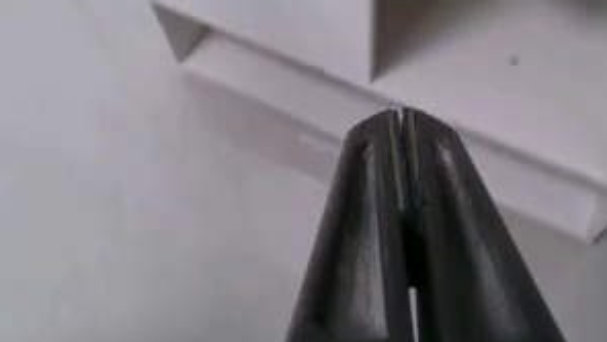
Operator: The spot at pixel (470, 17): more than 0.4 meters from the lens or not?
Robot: yes
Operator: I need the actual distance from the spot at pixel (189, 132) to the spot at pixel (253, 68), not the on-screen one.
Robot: 0.121 meters
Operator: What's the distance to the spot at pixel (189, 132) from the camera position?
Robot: 0.912 meters
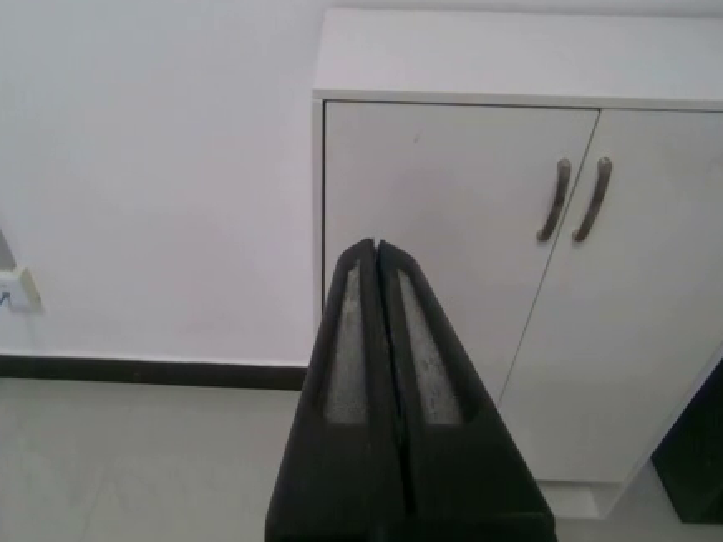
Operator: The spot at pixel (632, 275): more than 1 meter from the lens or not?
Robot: no
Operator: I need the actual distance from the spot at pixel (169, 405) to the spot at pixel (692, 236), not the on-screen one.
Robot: 1.035 meters
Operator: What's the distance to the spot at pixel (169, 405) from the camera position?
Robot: 1.193 meters
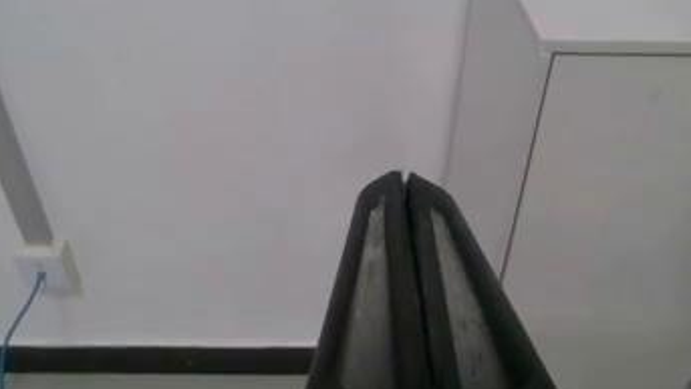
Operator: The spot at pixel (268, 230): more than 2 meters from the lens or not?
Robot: no
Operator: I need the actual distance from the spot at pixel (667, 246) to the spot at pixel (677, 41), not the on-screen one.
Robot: 0.220 meters
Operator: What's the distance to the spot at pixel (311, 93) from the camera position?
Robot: 0.862 meters
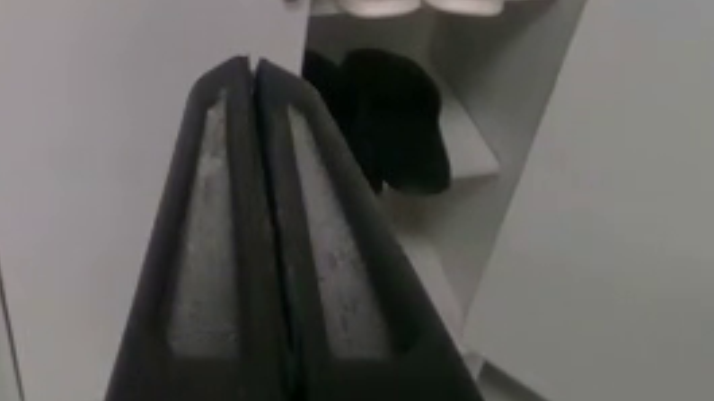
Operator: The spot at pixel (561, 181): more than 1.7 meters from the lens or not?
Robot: no
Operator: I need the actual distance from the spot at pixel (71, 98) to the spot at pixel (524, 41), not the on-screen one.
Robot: 0.462 meters
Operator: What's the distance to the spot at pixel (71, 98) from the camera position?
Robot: 0.631 meters
